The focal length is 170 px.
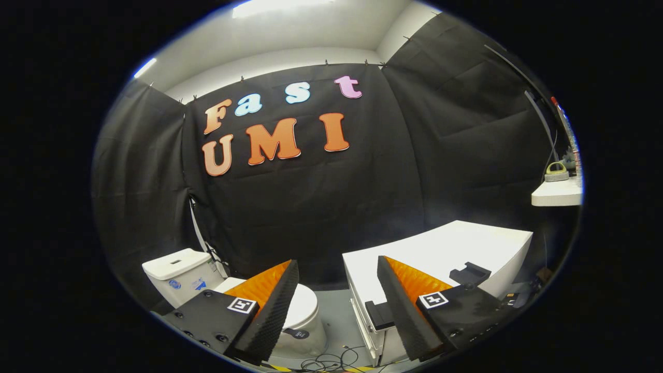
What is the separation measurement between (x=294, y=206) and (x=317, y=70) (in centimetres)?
148.2

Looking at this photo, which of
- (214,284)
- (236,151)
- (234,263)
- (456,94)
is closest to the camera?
(214,284)

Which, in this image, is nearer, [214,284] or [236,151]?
[214,284]

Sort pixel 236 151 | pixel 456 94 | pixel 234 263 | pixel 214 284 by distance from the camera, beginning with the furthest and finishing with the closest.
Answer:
pixel 234 263 > pixel 236 151 > pixel 456 94 > pixel 214 284

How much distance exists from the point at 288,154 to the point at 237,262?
1.241 meters

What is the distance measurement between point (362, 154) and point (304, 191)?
0.535 meters

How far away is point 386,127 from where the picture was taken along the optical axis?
1200 millimetres

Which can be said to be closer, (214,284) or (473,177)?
(214,284)

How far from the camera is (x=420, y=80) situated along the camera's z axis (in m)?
0.931

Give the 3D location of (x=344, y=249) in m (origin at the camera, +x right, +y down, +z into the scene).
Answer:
(0.057, 0.507, 1.274)

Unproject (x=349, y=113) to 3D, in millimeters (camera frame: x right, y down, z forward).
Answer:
(103, -731, 1211)

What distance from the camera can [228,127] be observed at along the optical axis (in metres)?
1.158

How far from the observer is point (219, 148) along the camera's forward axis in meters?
1.157

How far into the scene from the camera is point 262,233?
48.98 inches

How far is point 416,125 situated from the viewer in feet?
3.586

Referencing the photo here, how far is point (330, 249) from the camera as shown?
1272 mm

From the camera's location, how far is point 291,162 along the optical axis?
1.192 m

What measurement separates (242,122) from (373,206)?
53.05 inches

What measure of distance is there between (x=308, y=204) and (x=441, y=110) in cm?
124.2

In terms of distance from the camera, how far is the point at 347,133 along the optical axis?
1.208 meters

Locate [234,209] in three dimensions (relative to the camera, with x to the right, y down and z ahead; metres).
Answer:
(-0.844, 0.148, 1.216)

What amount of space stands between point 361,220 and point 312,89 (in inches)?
52.19

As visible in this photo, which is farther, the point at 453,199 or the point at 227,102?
the point at 227,102
